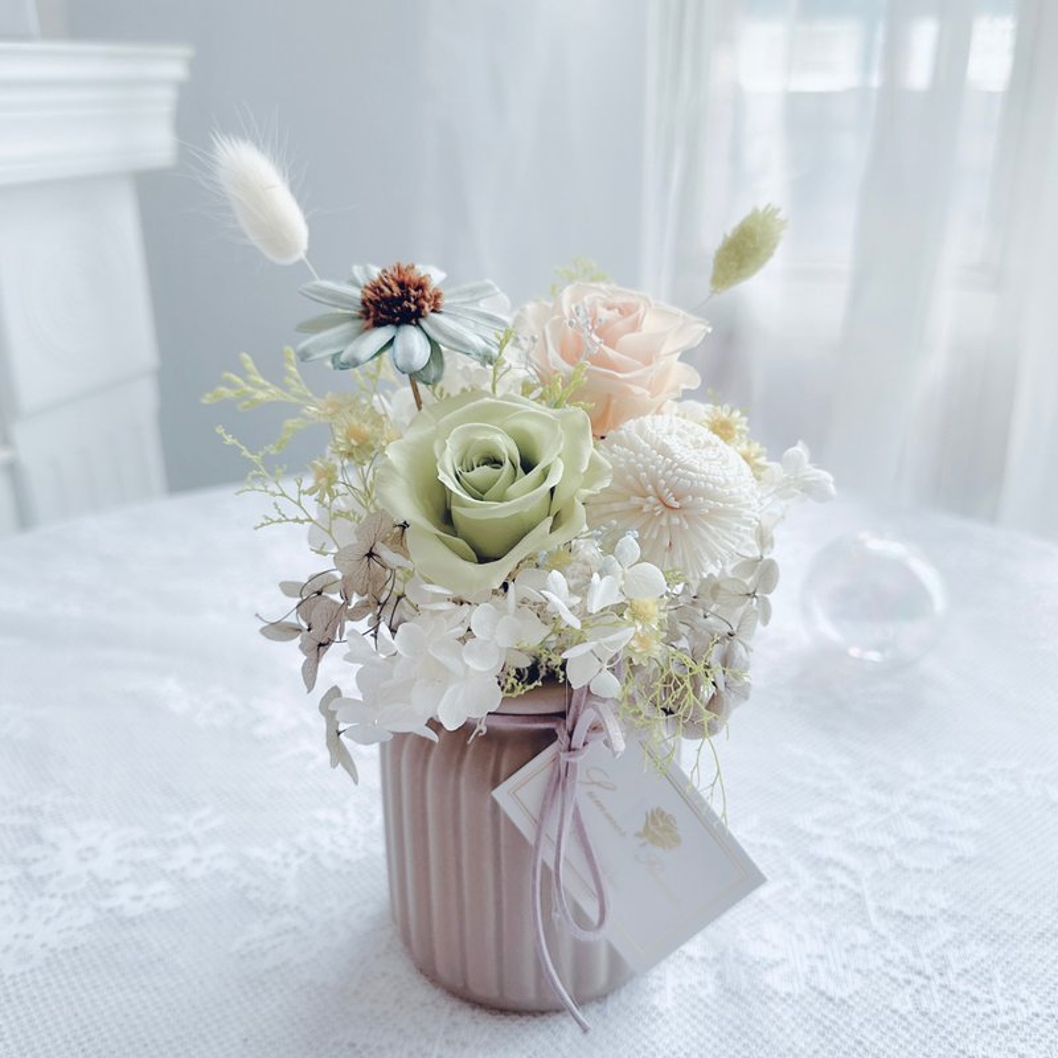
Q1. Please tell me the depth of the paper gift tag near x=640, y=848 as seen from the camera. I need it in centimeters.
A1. The paper gift tag near x=640, y=848 sits about 41.2 centimeters away.

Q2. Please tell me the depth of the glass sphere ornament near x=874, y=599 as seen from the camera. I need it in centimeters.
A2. The glass sphere ornament near x=874, y=599 sits about 57.6 centimeters away.

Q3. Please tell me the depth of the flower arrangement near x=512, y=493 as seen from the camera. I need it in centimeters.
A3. The flower arrangement near x=512, y=493 sits about 35.6 centimeters away.

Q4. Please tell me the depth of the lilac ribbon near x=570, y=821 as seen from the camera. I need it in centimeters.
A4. The lilac ribbon near x=570, y=821 sits about 39.6 centimeters away.

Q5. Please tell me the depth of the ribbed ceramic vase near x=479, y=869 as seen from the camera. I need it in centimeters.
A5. The ribbed ceramic vase near x=479, y=869 sits about 40.7 centimeters away.

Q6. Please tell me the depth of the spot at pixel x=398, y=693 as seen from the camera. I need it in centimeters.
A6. The spot at pixel x=398, y=693 sits about 37.1 centimeters away.

